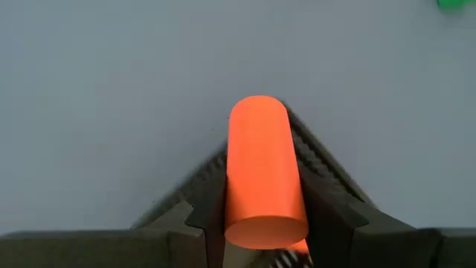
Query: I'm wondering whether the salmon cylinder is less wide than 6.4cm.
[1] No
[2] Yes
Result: [2]
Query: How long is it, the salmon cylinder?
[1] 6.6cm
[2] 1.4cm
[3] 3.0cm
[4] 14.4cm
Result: [1]
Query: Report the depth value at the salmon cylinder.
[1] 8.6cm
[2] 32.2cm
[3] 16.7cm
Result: [1]
